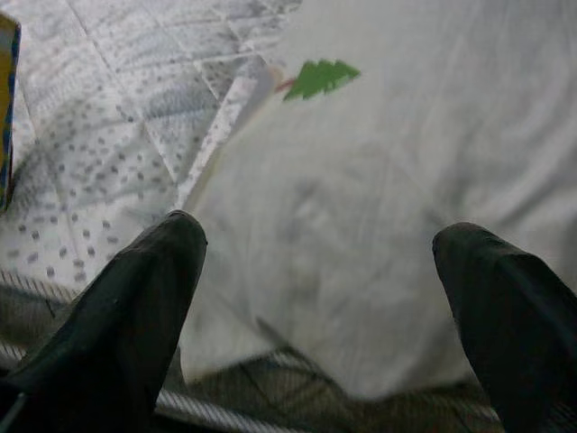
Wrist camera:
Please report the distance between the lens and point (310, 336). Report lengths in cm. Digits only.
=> 21.3
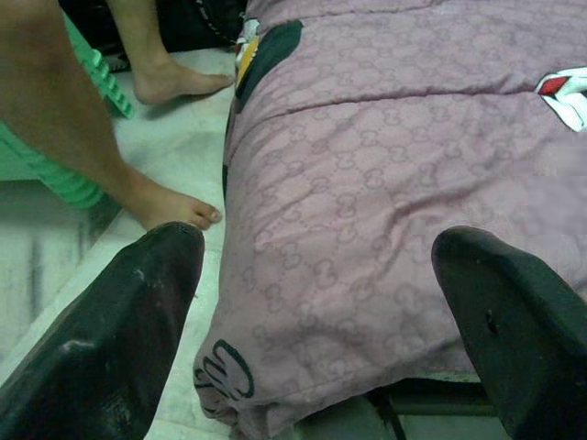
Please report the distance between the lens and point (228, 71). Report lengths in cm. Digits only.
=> 97.0
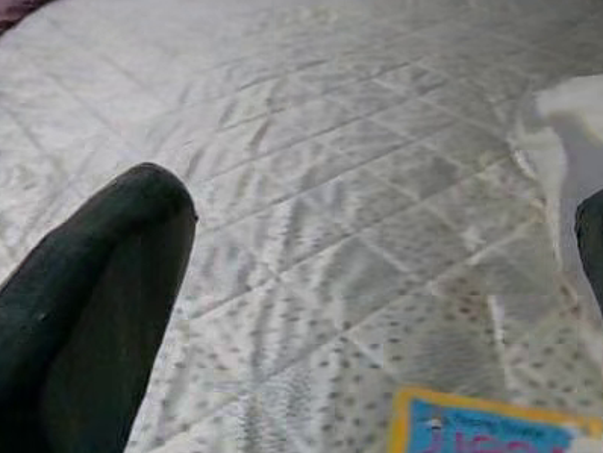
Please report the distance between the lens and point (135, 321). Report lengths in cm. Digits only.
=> 8.3
